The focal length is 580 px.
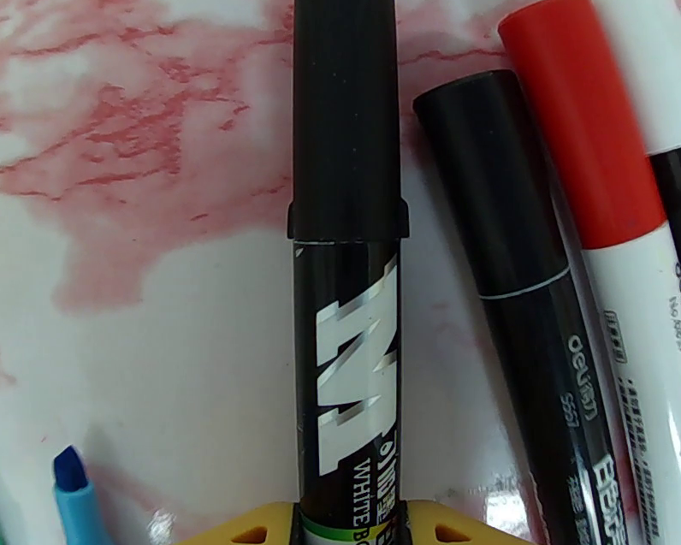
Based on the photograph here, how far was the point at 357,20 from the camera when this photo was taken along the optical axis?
7.3 centimetres

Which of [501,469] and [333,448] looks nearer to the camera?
[333,448]

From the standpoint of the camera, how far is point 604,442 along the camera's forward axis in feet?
0.27

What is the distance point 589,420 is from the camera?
0.265ft

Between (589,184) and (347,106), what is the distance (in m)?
0.04

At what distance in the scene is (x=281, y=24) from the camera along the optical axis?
8.7 cm

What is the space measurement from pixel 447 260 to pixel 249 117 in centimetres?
3.9

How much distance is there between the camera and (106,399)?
9.4cm

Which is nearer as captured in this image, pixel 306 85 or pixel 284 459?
pixel 306 85

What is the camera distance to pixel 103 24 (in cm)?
8.7

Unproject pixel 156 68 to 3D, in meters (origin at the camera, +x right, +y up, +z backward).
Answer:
(-0.030, 0.033, -0.088)

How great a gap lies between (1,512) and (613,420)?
0.12m

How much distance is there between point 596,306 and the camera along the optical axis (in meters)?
0.09

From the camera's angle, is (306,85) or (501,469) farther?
(501,469)

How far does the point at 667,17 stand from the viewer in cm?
7.5

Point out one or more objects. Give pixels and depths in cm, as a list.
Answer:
- capped black marker (347, 328): 7.5 cm
- marble table (74, 56): 8.7 cm

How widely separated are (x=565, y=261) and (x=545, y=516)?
0.04 metres

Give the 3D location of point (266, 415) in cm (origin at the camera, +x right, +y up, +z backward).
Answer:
(-1.2, -2.4, -9.5)
